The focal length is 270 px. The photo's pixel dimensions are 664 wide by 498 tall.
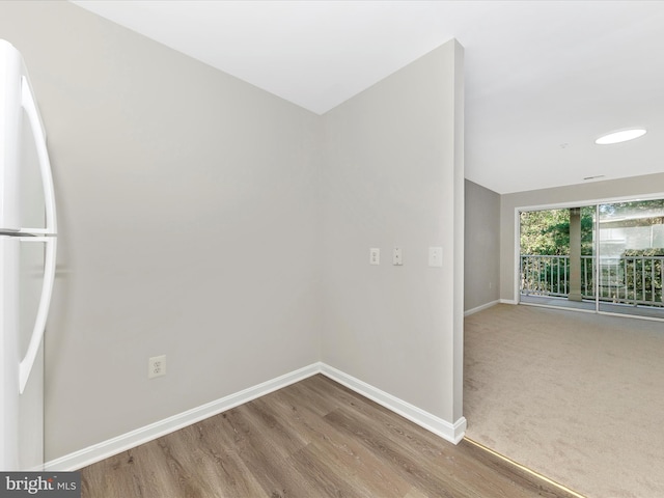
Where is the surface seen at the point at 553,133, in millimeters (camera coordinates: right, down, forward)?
(2340, -1222, 2889)

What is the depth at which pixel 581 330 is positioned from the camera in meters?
3.76

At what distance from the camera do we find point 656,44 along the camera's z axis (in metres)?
1.64

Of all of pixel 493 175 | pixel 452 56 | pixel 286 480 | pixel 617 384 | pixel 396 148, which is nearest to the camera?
pixel 286 480

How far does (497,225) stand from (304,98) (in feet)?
16.5

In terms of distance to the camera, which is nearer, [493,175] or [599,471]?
[599,471]

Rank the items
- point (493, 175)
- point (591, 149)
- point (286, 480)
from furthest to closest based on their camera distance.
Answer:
point (493, 175), point (591, 149), point (286, 480)

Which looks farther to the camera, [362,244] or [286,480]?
[362,244]

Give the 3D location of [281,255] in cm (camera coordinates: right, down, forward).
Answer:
(-40, 5, 216)

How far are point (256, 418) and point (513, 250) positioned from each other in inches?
223

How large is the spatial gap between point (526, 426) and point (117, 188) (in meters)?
2.76

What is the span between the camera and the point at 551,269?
20.1 ft

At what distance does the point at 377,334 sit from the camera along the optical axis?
202cm

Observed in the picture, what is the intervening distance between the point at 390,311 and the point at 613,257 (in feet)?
17.5

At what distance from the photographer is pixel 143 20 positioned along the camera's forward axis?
1467 mm

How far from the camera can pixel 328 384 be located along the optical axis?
7.23 ft

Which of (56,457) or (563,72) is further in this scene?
(563,72)

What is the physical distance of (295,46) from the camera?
5.47ft

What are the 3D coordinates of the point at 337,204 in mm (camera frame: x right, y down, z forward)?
(48, -371, 2299)

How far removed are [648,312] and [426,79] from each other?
5.89 meters

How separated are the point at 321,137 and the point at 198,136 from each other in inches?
41.7

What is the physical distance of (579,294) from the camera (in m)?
5.60

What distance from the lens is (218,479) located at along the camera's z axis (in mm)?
1307
